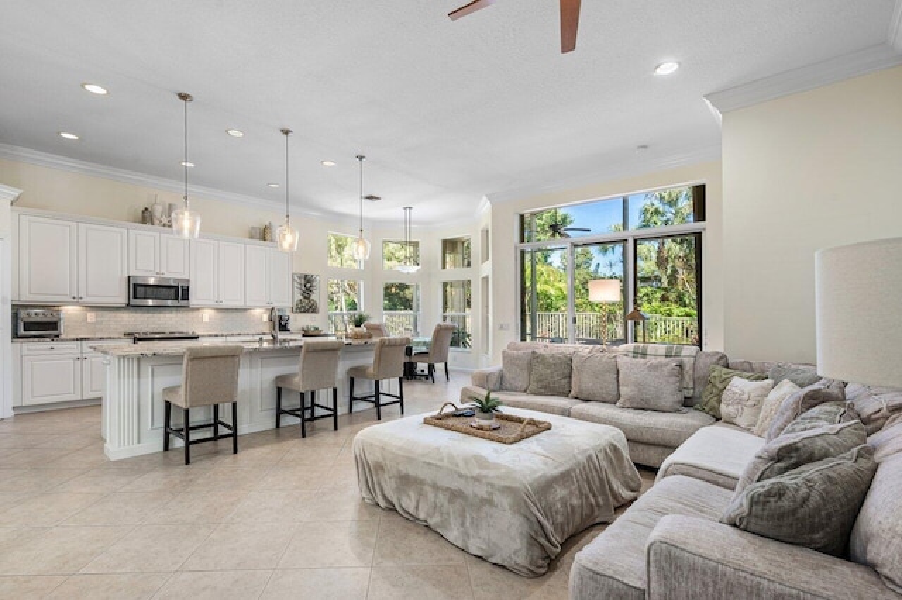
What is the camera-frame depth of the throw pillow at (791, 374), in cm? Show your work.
Edges: (767, 373), (821, 377)
True size across the view ≈ 37.5 cm
Size in pixels = √((821 - 767)² + (377 - 373)²) = 54 px
Focal length ≈ 440 px
Distance from the camera = focal length × true size / size in pixels = 440 × 37.5 / 54 = 305.6 cm
